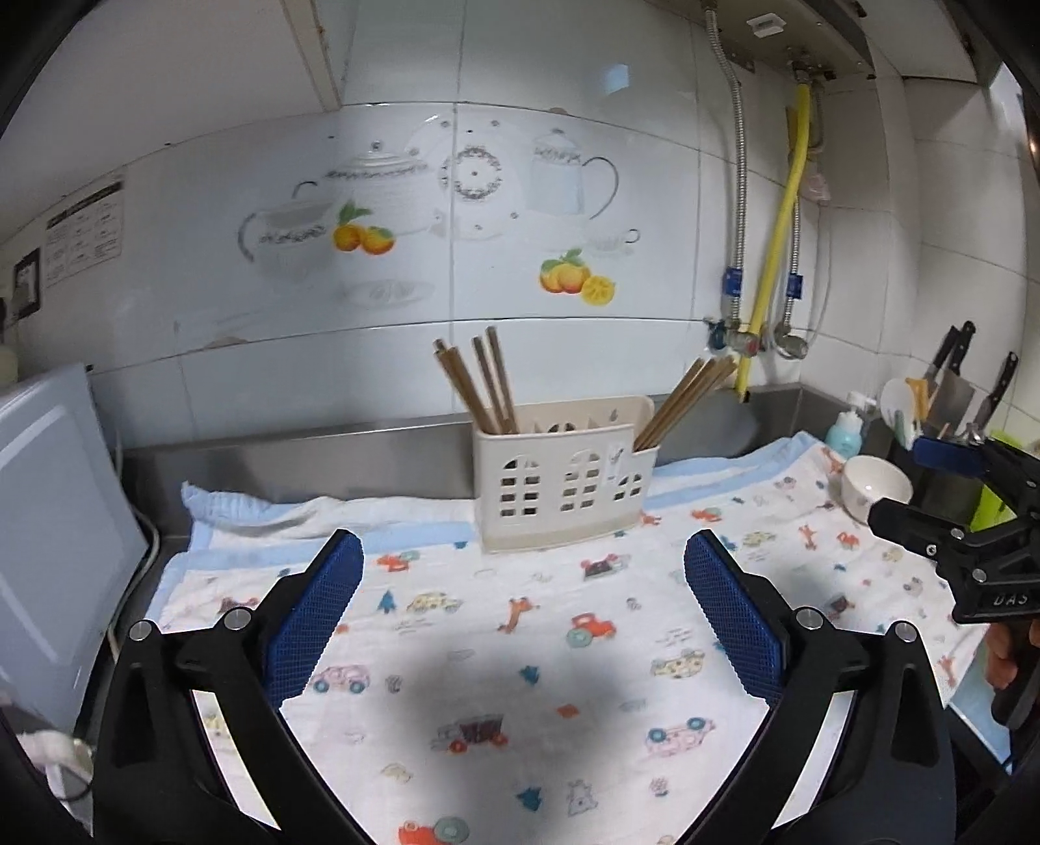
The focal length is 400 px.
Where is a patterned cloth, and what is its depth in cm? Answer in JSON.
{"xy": [561, 693], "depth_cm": 25.3}
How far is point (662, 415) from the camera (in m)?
0.353
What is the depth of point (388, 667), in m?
0.265
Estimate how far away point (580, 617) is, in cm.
32.6
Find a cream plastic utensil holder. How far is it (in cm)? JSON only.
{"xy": [561, 482], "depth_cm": 38.4}
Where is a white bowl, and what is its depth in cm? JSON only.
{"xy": [864, 491], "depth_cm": 39.6}
